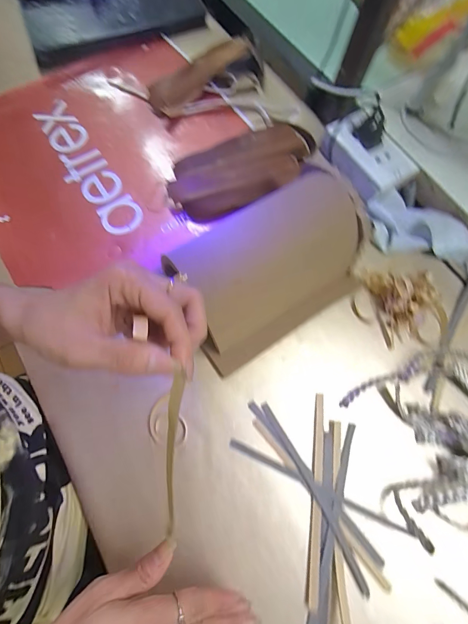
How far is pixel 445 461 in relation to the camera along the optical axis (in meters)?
0.353

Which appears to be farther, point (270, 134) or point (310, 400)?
point (270, 134)

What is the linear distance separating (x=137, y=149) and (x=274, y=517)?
1.638 ft

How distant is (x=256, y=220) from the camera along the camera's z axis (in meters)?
0.334

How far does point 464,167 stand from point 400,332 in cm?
26.1

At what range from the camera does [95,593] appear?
232 millimetres

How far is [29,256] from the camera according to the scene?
1.353 feet

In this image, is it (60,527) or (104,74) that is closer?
(60,527)

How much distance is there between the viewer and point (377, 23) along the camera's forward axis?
14.53 inches

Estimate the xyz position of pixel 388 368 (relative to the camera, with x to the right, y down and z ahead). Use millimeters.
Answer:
(178, 64, 385)

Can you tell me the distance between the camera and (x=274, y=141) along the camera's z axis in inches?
16.90

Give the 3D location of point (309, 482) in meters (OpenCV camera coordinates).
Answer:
(0.076, 0.173, 0.339)

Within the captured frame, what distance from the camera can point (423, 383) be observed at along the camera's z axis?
381 mm

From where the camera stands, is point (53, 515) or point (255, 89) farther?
point (255, 89)

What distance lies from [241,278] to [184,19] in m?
0.529

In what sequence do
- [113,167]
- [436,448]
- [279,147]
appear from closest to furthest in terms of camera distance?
1. [436,448]
2. [279,147]
3. [113,167]

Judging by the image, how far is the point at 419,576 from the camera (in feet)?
1.064

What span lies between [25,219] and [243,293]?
32.7cm

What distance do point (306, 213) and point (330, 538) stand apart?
1.048ft

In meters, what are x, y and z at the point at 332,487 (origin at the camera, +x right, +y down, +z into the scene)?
(0.098, 0.176, 0.338)

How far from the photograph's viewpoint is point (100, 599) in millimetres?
230

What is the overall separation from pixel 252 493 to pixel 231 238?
261mm

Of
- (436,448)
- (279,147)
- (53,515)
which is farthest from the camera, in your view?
(279,147)
